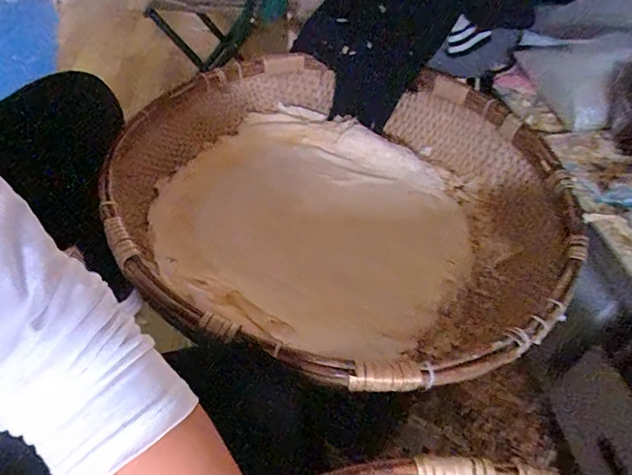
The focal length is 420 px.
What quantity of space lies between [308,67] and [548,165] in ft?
1.802

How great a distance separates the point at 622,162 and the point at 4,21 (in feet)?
8.882

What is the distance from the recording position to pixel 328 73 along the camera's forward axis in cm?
97.8

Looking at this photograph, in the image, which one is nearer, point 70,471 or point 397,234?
point 70,471

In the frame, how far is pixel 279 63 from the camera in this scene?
953 mm

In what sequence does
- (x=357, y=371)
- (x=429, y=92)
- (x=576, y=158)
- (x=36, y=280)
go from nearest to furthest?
(x=36, y=280), (x=357, y=371), (x=576, y=158), (x=429, y=92)

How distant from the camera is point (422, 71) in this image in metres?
0.858

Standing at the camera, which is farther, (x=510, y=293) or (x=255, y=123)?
(x=255, y=123)

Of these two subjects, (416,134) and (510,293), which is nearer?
(510,293)

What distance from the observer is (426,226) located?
829 mm

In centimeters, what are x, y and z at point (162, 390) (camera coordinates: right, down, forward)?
(-9.1, 9.1, 25.1)

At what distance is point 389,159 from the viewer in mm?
872

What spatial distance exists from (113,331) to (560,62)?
3.166 ft

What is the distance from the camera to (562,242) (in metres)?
0.643

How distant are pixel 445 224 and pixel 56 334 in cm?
72.5

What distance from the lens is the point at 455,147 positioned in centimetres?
93.9

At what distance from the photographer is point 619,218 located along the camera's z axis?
2.032ft

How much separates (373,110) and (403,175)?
0.817ft

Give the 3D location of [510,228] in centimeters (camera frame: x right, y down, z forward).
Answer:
(35.3, -1.7, 76.7)

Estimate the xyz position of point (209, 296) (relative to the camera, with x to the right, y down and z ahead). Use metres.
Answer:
(-0.150, 0.082, 0.593)

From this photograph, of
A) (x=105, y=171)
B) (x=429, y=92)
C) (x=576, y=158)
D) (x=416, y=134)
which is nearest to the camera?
(x=105, y=171)

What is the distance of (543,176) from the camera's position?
2.421ft

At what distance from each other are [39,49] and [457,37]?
2.149 metres
